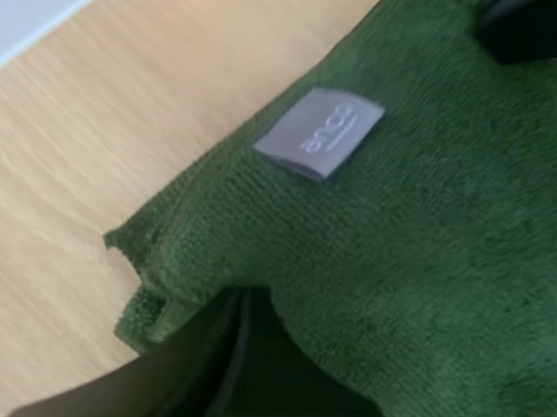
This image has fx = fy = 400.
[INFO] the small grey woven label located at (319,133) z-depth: 4.4 in
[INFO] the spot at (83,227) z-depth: 5.8 in
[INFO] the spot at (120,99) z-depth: 6.2 in
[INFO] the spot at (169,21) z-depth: 6.6 in
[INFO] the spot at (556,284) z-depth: 4.9 in
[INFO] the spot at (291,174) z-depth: 4.5 in
